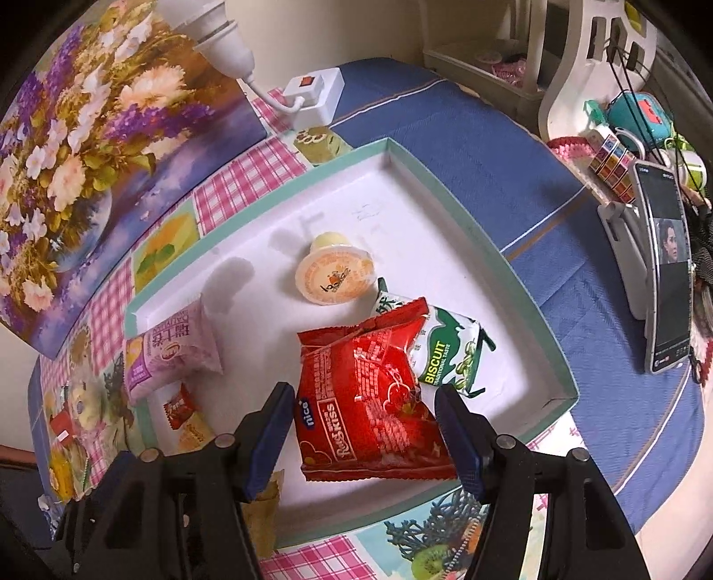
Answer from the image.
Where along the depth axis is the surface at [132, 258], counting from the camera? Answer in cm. around 26 centimetres
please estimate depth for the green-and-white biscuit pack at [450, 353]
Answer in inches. around 5 inches
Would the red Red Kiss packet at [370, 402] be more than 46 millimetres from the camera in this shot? yes
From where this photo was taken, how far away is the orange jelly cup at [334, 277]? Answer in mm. around 161 millimetres
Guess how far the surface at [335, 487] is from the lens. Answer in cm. around 15 centimetres
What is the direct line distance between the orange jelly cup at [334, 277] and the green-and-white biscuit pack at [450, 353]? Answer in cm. around 8 centimetres
